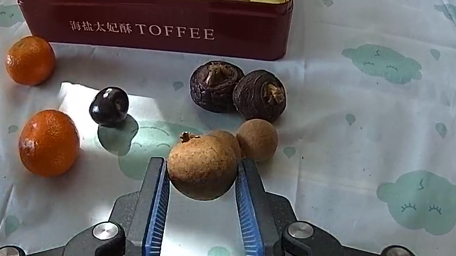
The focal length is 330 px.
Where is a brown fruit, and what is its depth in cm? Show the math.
Pixel: (201, 166)
Endpoints: (173, 147), (230, 188)
Span in pixels = √((230 − 173)² + (188 − 147)²) = 70 px
Physical span ≈ 2.4 cm
Depth = focal length × physical span ÷ span in pixels = 330 × 2.4 ÷ 70 = 11.3 cm
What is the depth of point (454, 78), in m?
0.227
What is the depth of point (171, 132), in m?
0.210
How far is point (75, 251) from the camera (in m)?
0.066
